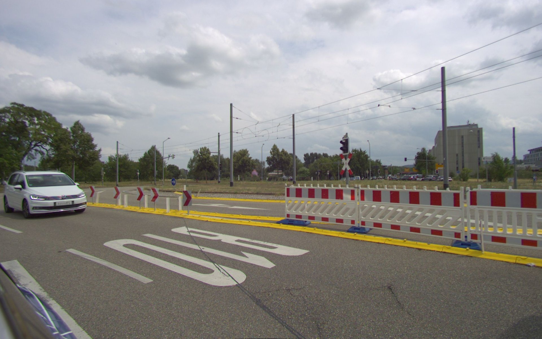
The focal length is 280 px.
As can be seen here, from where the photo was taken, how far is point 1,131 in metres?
47.2

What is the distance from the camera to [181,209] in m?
10.1

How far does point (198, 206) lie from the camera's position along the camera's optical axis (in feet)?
38.2

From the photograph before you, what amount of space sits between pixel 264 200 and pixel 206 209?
3.30 meters

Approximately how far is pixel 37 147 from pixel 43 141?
5716 mm

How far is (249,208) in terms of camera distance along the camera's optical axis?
421 inches

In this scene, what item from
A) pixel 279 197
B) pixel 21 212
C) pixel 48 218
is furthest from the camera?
pixel 279 197

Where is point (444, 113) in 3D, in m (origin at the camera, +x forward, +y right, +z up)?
(20.04, 12.67, 3.77)

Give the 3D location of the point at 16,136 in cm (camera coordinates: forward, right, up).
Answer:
(4688, -4160, 524)

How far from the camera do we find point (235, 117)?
30.5 m

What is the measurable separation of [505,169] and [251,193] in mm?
68356

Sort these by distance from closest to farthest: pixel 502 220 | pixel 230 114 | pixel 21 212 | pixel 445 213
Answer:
pixel 502 220, pixel 445 213, pixel 21 212, pixel 230 114

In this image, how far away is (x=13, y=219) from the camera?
912 centimetres

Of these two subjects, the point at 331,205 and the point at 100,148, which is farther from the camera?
the point at 100,148

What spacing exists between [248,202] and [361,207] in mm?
4755

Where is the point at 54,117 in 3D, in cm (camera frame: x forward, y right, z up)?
(5117, -3861, 905)

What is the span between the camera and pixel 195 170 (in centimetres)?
7210

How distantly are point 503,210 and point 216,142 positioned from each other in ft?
142

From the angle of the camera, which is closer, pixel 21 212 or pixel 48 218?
pixel 48 218

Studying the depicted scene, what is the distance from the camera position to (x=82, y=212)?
33.8ft

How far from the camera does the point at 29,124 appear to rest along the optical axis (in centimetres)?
5122

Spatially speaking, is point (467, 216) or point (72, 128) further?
point (72, 128)

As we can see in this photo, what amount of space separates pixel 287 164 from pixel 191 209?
6869 centimetres
